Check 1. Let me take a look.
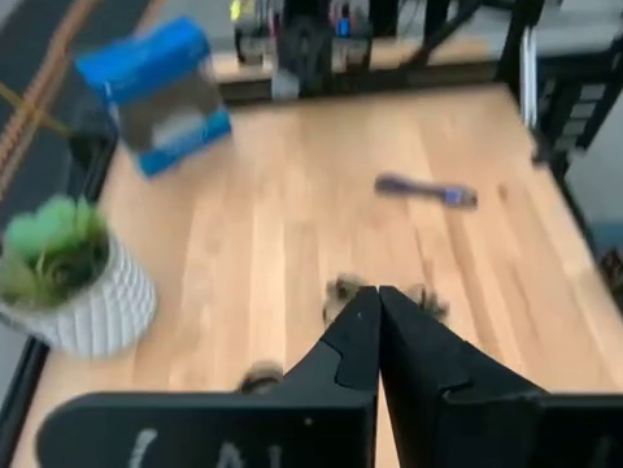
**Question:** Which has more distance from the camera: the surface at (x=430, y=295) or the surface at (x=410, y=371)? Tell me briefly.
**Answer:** The surface at (x=430, y=295) is further away.

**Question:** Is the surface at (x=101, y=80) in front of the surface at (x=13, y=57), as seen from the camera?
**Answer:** yes

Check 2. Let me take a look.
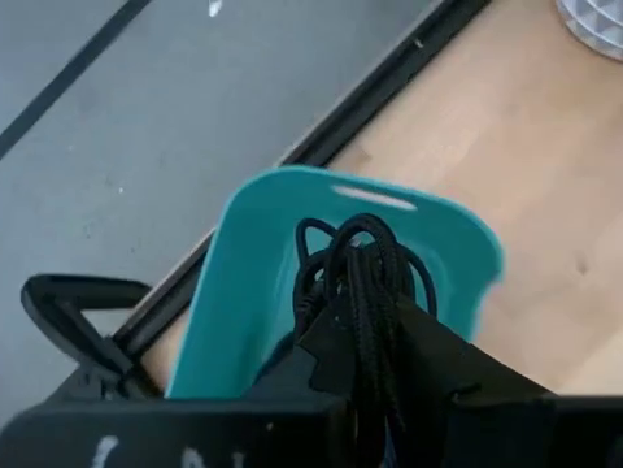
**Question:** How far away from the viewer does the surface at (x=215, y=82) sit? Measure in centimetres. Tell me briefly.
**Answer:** I'd say 110.6 cm.

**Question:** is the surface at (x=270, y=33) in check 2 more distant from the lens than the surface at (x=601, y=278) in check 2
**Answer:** yes

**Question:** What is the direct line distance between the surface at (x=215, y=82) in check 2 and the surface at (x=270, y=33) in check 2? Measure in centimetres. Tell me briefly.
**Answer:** ~18.7 cm

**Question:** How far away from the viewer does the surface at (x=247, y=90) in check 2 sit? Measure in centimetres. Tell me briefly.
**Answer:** 107.0 cm or so.

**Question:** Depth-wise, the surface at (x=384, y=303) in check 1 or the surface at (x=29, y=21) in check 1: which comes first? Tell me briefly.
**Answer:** The surface at (x=384, y=303) in check 1, by the look of it.

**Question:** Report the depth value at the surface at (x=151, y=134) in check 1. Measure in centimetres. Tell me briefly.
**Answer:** 67.8 cm or so.

